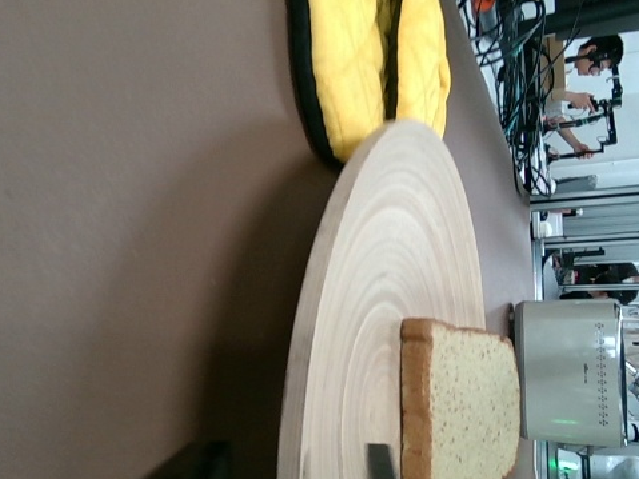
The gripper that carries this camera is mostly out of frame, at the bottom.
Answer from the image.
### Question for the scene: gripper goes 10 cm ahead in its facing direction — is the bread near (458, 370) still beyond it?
yes

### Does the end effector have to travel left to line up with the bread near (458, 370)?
no

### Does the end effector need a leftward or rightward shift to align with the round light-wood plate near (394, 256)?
right

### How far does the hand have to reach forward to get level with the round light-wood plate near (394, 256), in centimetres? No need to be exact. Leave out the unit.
12

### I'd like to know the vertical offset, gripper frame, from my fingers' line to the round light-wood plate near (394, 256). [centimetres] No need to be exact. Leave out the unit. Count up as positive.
6

